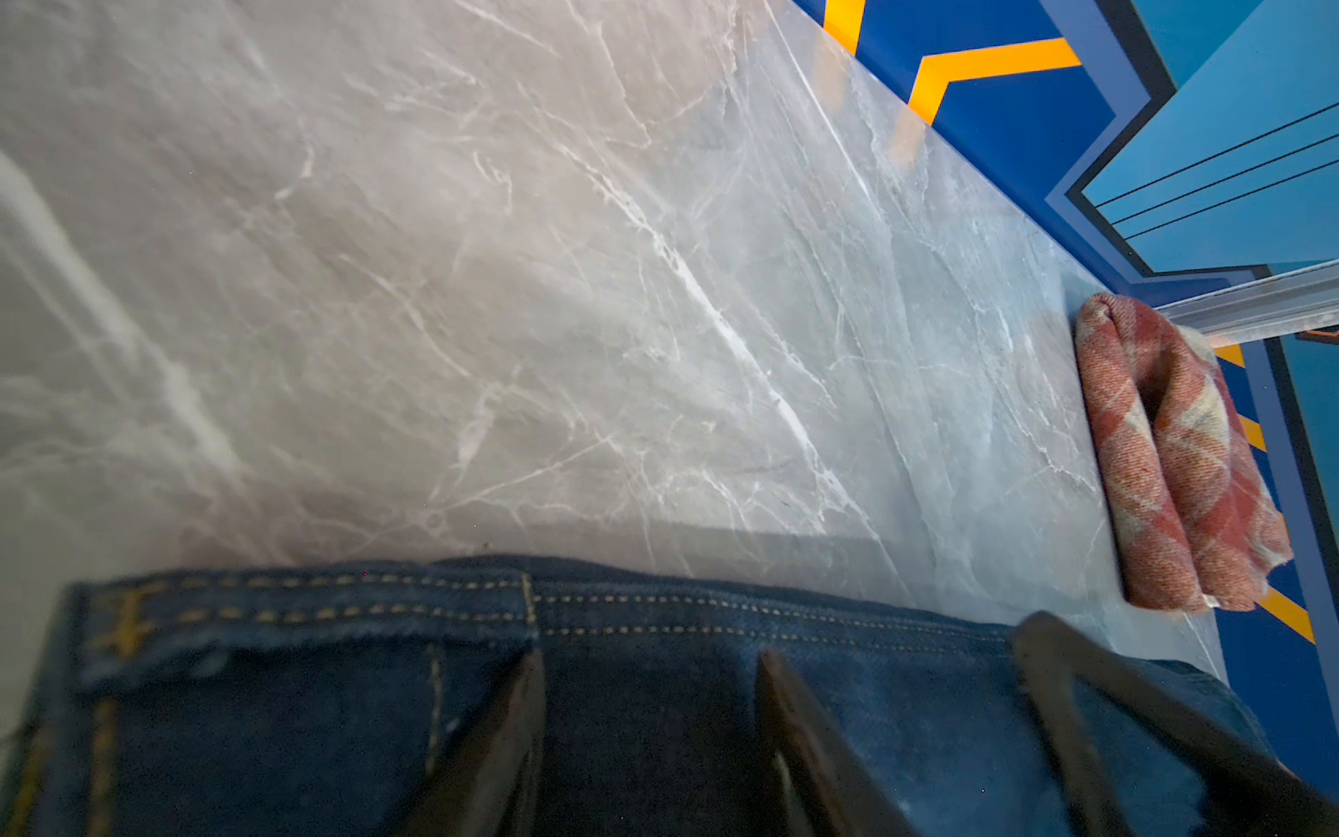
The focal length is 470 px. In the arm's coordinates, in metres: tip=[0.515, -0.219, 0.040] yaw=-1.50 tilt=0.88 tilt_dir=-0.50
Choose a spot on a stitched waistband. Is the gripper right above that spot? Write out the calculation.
Stitched waistband: at (652, 609)
Going straight down, the gripper lands at: (645, 679)
Error right in the picture: about 0.003 m
Error up in the picture: about 0.012 m
Picture right, in the arm's axes = (cos(yaw), sin(yaw)) = (cos(-1.50), sin(-1.50)) = (0.071, -0.997)
Picture up, in the arm's axes = (-sin(yaw), cos(yaw)) = (0.997, 0.071)
Move = error right * picture right + error up * picture up = 0.003 * (0.071, -0.997) + 0.012 * (0.997, 0.071) = (0.012, -0.002) m
New position = tip + move = (0.515, -0.219) + (0.012, -0.002) = (0.527, -0.221) m
Distance to move = sqrt(0.012^2 + (-0.002)^2) = 0.012 m
Lined up (within 0.02 m)? 0.012 < 0.02, so yes
